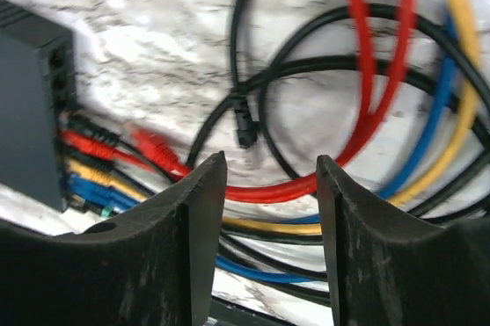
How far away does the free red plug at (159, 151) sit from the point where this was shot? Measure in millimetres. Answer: 209
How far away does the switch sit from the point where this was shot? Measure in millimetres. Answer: 203
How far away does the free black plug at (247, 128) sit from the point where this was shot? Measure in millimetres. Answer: 174
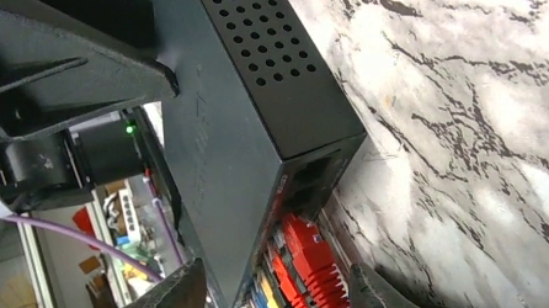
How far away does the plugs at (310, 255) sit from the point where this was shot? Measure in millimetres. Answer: 149
